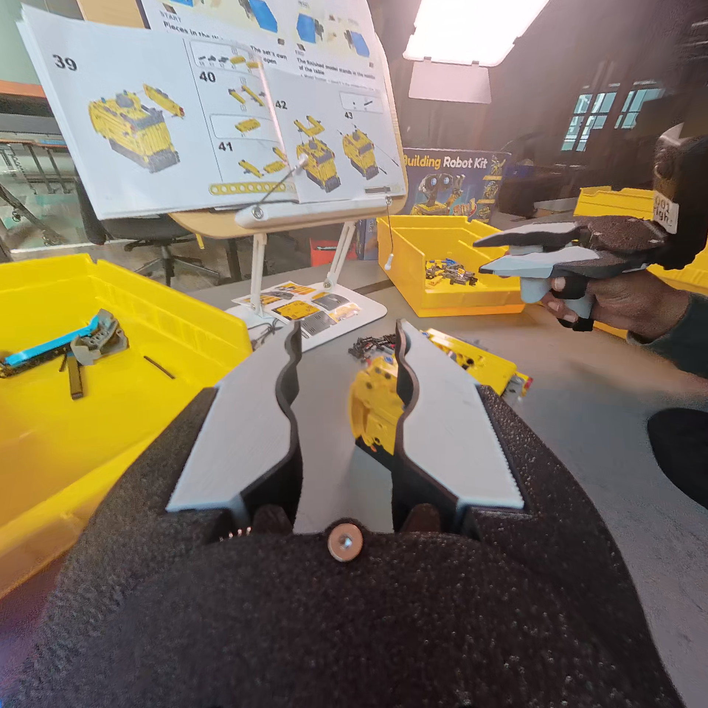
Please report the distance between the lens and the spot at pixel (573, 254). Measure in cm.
~28.8 centimeters
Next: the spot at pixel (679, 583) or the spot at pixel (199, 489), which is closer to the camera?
The spot at pixel (199, 489)
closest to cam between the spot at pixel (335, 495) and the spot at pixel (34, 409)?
The spot at pixel (335, 495)
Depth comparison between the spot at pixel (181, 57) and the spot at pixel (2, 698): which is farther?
The spot at pixel (181, 57)
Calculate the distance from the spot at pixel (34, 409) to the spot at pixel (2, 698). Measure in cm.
~21.9 centimeters
